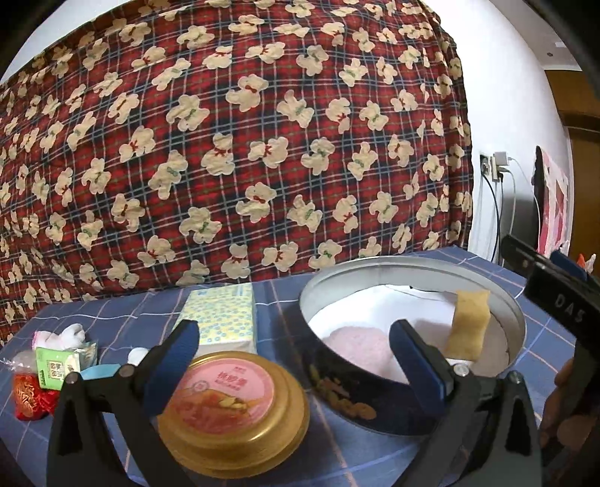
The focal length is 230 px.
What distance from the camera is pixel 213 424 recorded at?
108 mm

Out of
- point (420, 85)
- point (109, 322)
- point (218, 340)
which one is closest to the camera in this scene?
point (218, 340)

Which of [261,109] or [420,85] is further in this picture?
[420,85]

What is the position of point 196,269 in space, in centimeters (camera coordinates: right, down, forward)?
(-18.6, 2.6, 41.2)

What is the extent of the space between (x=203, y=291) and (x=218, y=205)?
6.43 inches

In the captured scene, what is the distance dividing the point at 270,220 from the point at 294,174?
0.10m

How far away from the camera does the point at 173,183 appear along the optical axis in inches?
13.41

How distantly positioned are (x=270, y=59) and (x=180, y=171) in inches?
10.34

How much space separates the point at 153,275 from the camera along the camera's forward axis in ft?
1.27

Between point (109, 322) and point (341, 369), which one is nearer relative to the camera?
point (341, 369)

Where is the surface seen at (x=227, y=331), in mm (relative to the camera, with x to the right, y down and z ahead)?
(-64, 72, 207)

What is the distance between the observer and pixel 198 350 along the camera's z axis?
0.19 m

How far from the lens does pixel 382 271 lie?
352mm

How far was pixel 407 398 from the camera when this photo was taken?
0.11 meters

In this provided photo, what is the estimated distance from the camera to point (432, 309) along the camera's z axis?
11.24 inches

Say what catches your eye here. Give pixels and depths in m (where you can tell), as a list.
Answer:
- red pouch (29, 397)
- round metal tin (517, 319)
- tissue pack (224, 319): 0.225 m
- pink lid (233, 401): 0.128 m
- yellow sponge (468, 324): 0.170 m
- bear-print cloth (244, 149): 0.361 m

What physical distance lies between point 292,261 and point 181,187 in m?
0.26

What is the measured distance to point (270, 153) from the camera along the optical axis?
376 millimetres
